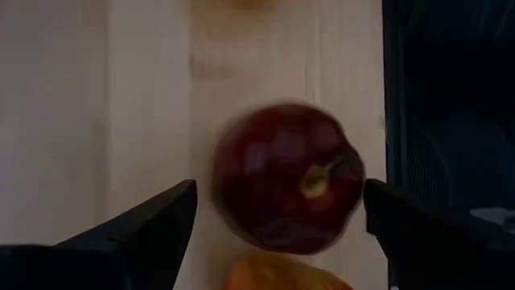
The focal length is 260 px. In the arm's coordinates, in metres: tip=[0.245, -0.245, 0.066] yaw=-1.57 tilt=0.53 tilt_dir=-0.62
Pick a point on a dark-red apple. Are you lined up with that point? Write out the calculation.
Dark-red apple: pixel (286, 175)
Going straight down, the gripper lands at: (283, 192)
Gap right in the picture ≈ 0.000 m
Gap up in the picture ≈ 0.008 m
Picture right, in the arm's axes = (cos(yaw), sin(yaw)) = (cos(-1.57), sin(-1.57)) = (0.001, -1.000)
Picture up, in the arm's axes = (-sin(yaw), cos(yaw)) = (1.000, 0.001)
Move = gap right * picture right + gap up * picture up = 0.000 * (0.001, -1.000) + 0.008 * (1.000, 0.001) = (0.008, 0.000) m
Target = tip + move = (0.245, -0.245) + (0.008, 0.000) = (0.253, -0.245) m
Distance to move = sqrt(0.008^2 + 0.000^2) = 0.008 m
Lined up (within 0.02 m)? 0.008 < 0.02, so yes
